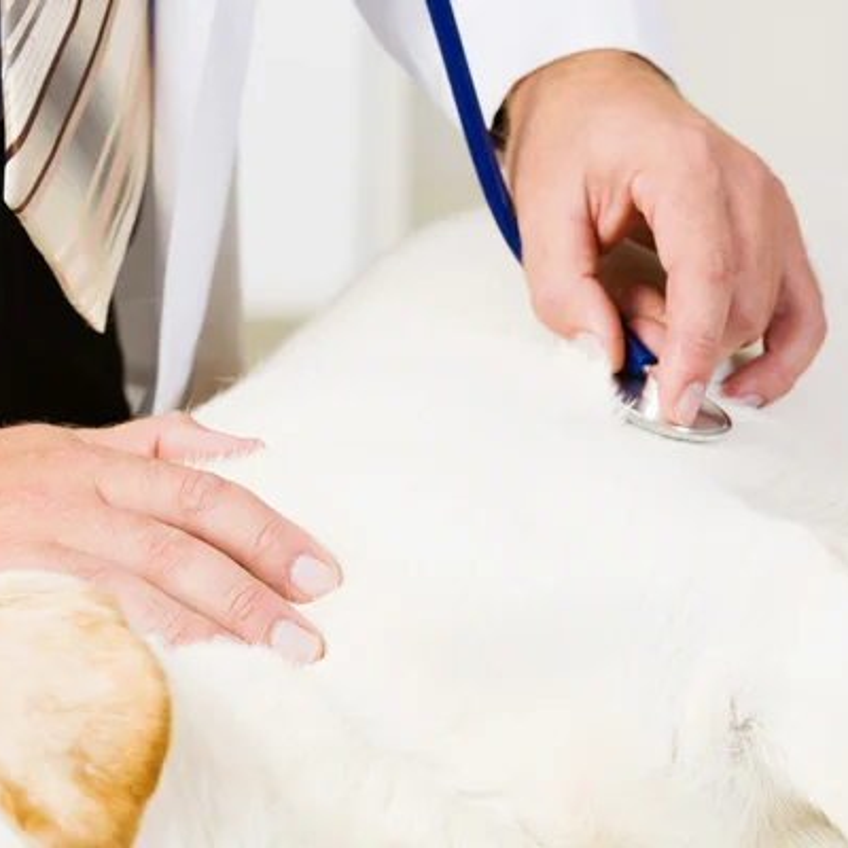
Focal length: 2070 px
- pixel [567, 454] / the stethoscope chest piece near [656, 420] distance (cm): 5.2
- depth reading for the stethoscope chest piece near [656, 420] (cm): 74.7
- farther object (pixel [13, 480] | pixel [75, 102]): pixel [75, 102]
- more remote of pixel [66, 696] and pixel [567, 454]: pixel [567, 454]
